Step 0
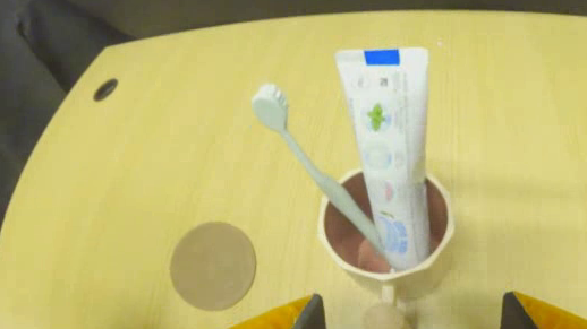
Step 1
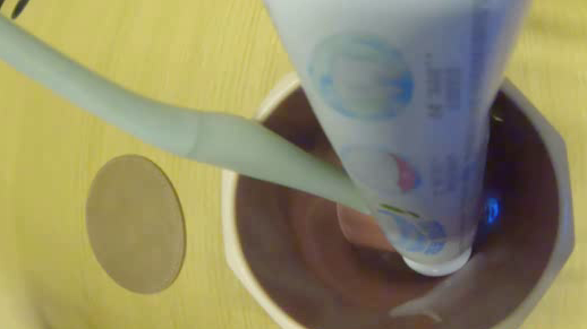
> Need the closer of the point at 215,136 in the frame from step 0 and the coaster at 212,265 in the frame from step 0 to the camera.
The coaster at 212,265 in the frame from step 0 is nearer.
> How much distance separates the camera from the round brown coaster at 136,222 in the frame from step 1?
It's 0.218 meters away.
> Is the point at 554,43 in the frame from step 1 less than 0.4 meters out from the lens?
Yep.
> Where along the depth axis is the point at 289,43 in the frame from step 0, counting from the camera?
0.483 meters.
